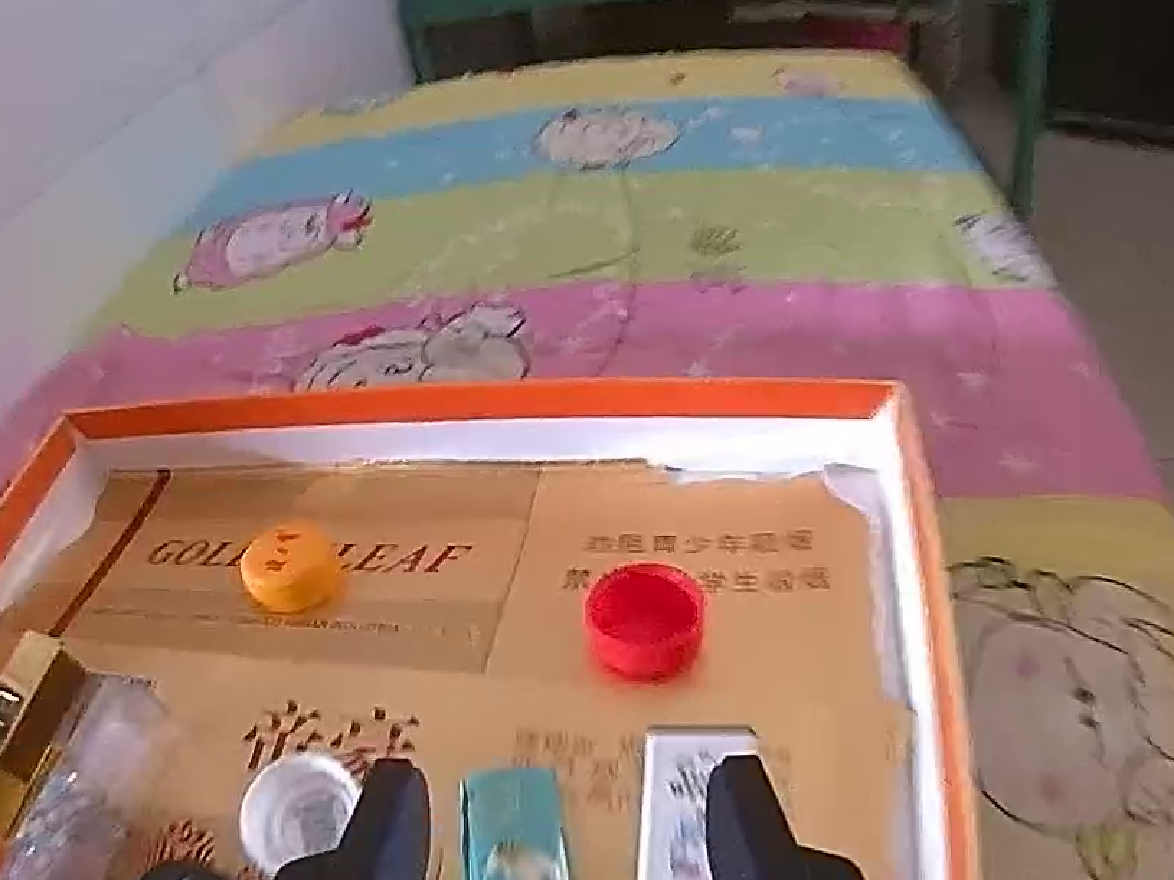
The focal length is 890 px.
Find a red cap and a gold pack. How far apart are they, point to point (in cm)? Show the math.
Red cap: at (646, 618), depth ≈ 22.4 cm
Gold pack: at (33, 729), depth ≈ 21.6 cm
Difference across the image ≈ 17.6 cm
Depth difference = 22.4 − 21.6 = 0.8 cm
Distance = √(difference across the image² + depth difference²) = √(17.6² + 0.8²) = 17.6 cm
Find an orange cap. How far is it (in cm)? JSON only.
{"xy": [290, 568], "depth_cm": 24.6}
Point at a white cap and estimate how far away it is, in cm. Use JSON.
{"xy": [297, 805], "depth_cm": 19.4}
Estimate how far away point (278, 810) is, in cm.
19.4
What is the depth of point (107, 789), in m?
0.197
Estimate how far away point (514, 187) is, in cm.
44.7
